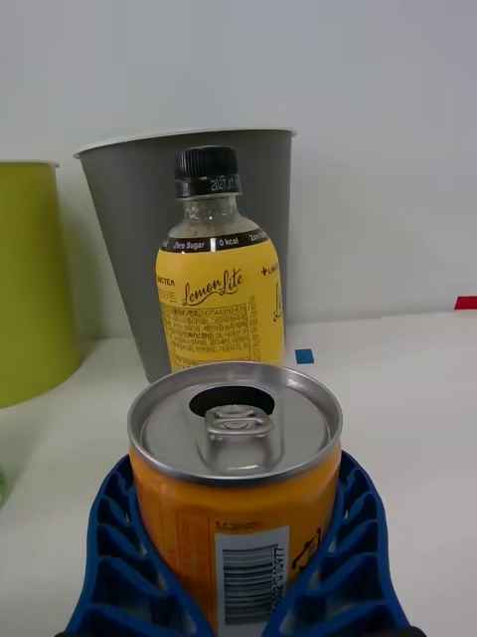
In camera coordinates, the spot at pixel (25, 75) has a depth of 433 mm.
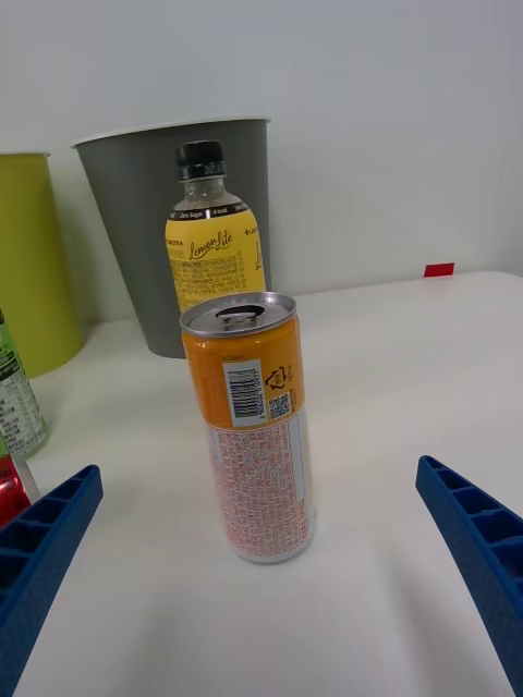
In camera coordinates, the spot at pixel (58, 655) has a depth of 193 mm.
